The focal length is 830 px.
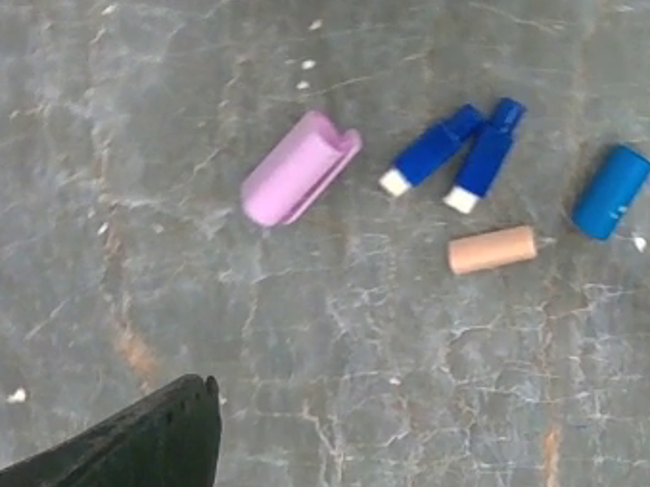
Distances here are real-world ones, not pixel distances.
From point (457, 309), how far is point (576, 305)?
44 mm

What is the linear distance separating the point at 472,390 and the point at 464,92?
11.2 cm

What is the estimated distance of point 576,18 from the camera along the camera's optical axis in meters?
0.270

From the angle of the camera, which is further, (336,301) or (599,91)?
(336,301)

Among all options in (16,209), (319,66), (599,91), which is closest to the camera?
(599,91)

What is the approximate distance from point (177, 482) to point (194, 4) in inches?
8.20

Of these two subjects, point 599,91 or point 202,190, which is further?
point 202,190

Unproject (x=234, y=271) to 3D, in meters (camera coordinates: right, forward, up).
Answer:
(-0.033, 0.324, -0.011)

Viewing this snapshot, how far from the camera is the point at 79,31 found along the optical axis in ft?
1.030

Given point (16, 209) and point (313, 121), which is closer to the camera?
point (313, 121)

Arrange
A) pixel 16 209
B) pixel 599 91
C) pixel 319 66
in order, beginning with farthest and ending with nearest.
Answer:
pixel 16 209 > pixel 319 66 > pixel 599 91

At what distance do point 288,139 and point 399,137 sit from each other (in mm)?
38

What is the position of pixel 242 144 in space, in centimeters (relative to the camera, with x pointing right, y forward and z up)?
(-2.8, 31.0, 3.5)

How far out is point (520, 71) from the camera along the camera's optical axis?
27.9cm

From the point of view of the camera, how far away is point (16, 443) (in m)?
0.370

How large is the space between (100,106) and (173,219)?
0.155 ft

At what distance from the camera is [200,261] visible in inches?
12.85

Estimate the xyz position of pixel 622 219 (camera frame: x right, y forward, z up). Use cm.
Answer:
(10.5, 28.2, 0.9)

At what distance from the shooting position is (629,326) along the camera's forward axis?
292 mm

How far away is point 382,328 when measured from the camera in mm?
316

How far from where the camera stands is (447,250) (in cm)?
30.1

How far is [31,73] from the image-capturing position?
1.060ft
